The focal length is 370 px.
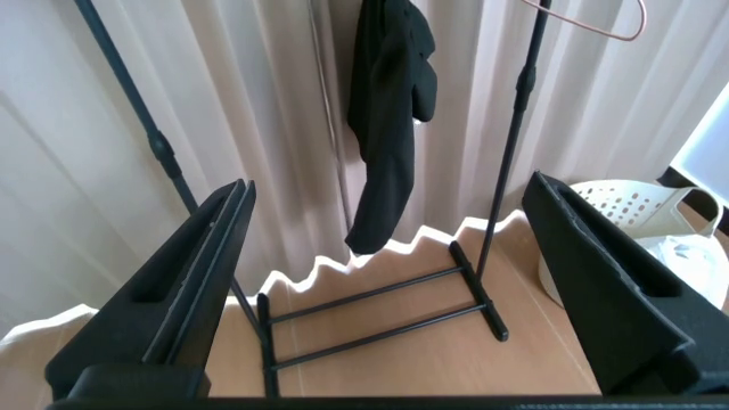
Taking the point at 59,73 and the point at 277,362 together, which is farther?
the point at 277,362

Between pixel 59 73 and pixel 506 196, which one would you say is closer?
pixel 59 73

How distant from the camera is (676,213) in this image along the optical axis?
45.02 inches

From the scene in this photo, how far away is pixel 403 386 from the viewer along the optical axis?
3.750ft

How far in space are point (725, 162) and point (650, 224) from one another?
500mm

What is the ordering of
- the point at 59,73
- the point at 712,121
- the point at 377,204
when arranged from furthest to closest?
the point at 712,121, the point at 59,73, the point at 377,204

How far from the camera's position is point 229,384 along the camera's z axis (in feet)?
3.915

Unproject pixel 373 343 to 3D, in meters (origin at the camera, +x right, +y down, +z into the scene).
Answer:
(0.038, 0.463, 1.247)

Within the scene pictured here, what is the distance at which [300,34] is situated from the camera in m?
0.838

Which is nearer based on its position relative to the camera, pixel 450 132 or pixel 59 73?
pixel 59 73

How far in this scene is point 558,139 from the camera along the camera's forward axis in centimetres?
126.9

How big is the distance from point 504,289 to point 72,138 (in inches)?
54.37

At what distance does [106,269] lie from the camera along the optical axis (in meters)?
1.209

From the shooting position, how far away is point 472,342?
1.222m

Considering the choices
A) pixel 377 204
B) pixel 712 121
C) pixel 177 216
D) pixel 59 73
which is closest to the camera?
pixel 377 204

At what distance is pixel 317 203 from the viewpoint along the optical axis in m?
1.204

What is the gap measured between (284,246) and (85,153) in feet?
1.997

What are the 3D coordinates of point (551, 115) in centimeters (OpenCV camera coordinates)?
(61.6, -29.4, 119.5)

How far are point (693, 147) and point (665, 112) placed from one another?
1.022 ft

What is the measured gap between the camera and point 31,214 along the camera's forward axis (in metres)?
1.001

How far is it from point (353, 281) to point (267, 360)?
1.352 ft

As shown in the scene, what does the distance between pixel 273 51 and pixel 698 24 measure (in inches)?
48.01

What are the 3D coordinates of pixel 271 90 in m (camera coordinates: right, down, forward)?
(-0.221, -0.284, 0.906)
